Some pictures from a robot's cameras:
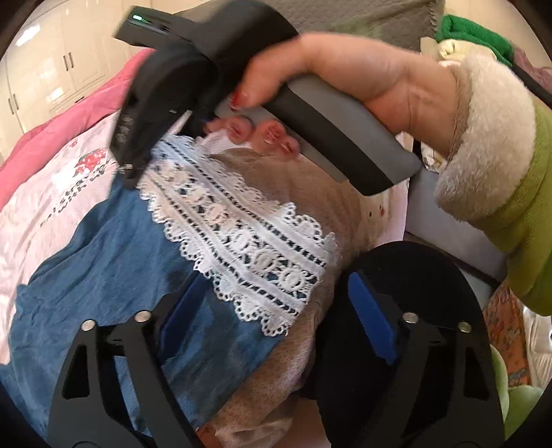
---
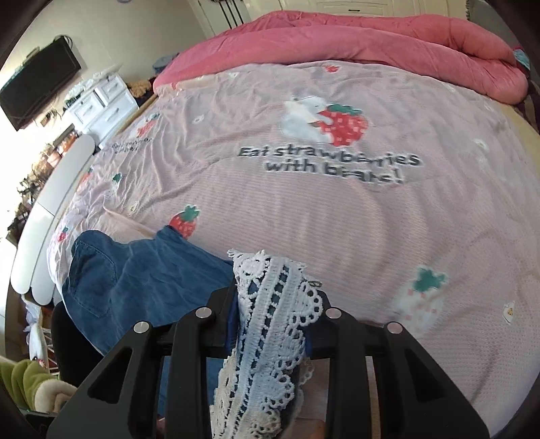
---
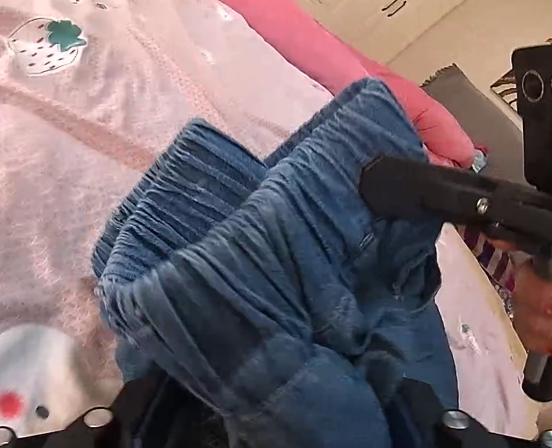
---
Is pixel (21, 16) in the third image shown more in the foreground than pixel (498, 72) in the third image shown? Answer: Yes.
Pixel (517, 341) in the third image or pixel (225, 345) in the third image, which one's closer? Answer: Pixel (225, 345) in the third image is the nearer one.
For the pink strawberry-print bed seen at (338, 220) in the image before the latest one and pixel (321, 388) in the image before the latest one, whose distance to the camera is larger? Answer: The pink strawberry-print bed seen at (338, 220) in the image before the latest one lies farther out.
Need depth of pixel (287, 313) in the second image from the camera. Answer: 3.3 inches or so.
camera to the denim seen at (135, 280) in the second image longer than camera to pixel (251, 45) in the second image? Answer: No.
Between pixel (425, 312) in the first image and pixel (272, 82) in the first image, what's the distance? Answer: ~6.6 inches
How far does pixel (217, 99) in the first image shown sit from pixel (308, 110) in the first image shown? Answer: About 2.4 inches apart.
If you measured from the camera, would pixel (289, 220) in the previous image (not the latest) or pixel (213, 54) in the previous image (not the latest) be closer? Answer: I'd say pixel (289, 220) in the previous image (not the latest).
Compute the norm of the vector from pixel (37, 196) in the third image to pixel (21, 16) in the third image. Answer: ~6.8 inches
